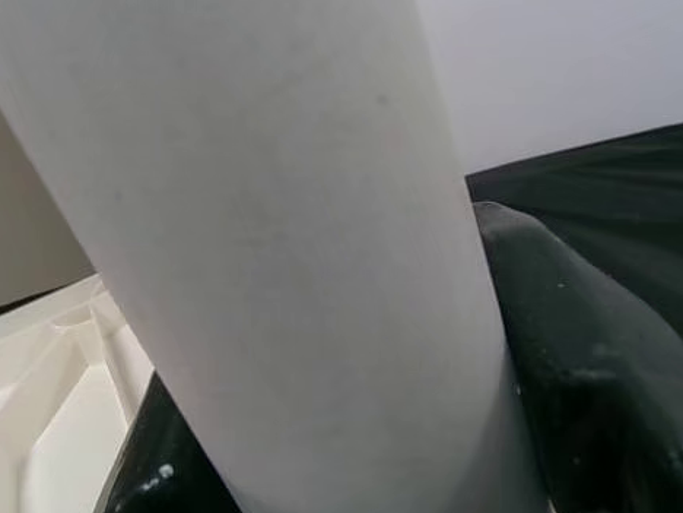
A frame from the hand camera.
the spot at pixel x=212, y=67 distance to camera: 0.06 m.
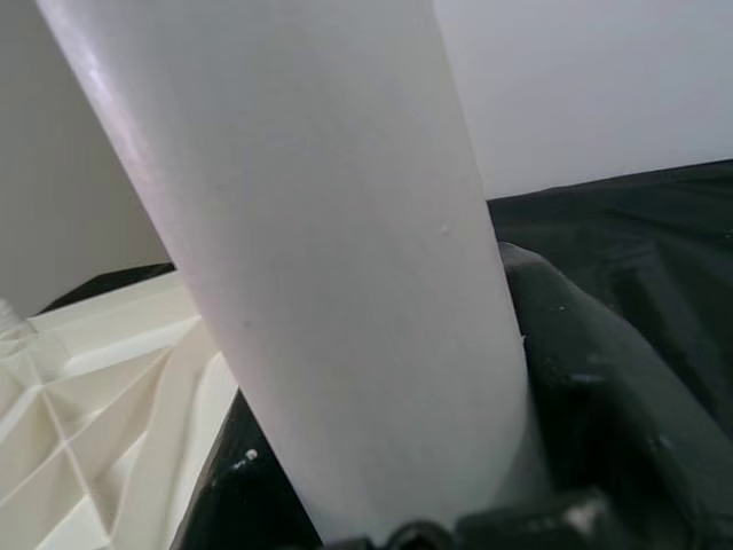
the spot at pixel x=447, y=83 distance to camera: 0.07 m.
